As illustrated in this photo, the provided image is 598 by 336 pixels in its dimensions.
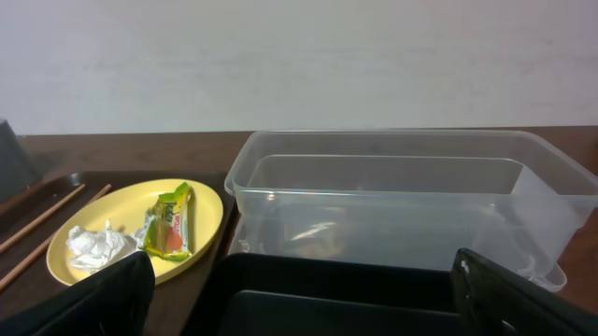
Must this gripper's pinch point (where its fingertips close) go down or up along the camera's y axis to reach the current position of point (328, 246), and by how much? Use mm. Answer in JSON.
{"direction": "down", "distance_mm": 43}

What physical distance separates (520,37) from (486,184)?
12.65 inches

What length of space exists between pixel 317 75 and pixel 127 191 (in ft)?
1.215

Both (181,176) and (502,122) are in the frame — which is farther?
(502,122)

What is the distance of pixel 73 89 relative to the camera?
0.603 metres

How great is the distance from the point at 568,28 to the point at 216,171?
0.623 metres

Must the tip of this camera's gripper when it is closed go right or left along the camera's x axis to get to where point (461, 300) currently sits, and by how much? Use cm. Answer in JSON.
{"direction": "right", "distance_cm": 5.0}

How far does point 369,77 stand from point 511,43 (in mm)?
243

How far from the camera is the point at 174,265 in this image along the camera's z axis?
1.008ft

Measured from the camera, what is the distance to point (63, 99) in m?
0.616

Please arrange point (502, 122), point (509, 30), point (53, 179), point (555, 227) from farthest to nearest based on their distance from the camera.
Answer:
point (502, 122) → point (509, 30) → point (53, 179) → point (555, 227)

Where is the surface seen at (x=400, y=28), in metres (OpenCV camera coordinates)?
(0.178, -0.236, 0.514)

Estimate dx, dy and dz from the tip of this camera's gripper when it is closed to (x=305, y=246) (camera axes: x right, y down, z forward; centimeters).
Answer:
(0.9, 4.4, 20.2)

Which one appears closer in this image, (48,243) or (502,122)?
(48,243)

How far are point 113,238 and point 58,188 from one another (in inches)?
9.08

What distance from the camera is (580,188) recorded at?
0.253 m

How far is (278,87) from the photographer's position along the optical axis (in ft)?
1.899

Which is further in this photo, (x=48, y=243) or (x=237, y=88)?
(x=237, y=88)

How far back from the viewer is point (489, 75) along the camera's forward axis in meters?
0.543

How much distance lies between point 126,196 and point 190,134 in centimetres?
24.3

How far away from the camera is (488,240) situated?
268 mm

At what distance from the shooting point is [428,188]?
376 millimetres

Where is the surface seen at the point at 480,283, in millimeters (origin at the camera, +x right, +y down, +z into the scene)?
(49, 31, 81)

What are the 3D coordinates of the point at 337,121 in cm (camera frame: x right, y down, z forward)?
(8.3, -9.0, 60.7)

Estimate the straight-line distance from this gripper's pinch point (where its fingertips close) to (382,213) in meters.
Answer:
0.187

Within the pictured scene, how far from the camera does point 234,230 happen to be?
0.355 metres

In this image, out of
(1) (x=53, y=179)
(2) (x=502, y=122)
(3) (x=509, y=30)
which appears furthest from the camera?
(2) (x=502, y=122)
